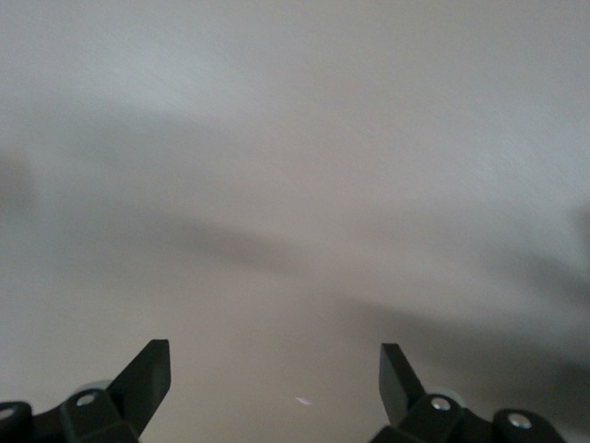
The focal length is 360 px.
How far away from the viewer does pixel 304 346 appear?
0.31 m

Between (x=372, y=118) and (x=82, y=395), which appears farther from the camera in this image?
(x=372, y=118)

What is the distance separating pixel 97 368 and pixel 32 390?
79mm

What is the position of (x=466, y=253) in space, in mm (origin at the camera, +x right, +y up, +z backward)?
(134, -22, -283)

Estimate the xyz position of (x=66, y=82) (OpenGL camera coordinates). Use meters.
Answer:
(-0.188, 0.116, -0.288)

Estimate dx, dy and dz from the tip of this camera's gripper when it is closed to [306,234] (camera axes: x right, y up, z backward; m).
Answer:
(0.017, 0.055, -0.129)

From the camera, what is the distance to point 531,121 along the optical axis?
25.8 centimetres

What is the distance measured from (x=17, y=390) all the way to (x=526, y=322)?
1.586ft

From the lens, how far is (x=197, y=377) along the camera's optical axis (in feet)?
1.09

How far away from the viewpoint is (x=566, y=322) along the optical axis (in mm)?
285

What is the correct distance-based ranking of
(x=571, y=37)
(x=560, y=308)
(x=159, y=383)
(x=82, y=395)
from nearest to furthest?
(x=82, y=395) < (x=159, y=383) < (x=571, y=37) < (x=560, y=308)

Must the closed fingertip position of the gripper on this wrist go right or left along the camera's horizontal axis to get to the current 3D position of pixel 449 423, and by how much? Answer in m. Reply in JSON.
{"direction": "right", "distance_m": 0.051}

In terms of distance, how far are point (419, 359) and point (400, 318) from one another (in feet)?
0.14

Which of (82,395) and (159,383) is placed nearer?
(82,395)

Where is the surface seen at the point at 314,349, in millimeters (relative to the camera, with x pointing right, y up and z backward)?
(15, -109, -314)

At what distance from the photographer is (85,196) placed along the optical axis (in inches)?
12.09

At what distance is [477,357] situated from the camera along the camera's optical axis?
30.0 cm

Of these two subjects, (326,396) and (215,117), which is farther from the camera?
(326,396)

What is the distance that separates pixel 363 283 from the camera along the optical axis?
0.974 feet

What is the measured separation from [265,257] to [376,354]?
12.9cm

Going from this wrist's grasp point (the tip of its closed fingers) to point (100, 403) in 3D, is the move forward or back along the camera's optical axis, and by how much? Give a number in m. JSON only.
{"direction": "back", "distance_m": 0.059}

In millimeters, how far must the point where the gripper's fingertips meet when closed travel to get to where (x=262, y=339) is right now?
159

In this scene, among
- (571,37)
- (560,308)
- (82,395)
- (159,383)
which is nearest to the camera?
(82,395)

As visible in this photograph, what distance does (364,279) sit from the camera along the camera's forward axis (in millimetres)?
296

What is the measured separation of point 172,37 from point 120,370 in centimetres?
30.1

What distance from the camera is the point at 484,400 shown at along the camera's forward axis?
30.7cm

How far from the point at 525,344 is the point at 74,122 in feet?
1.37
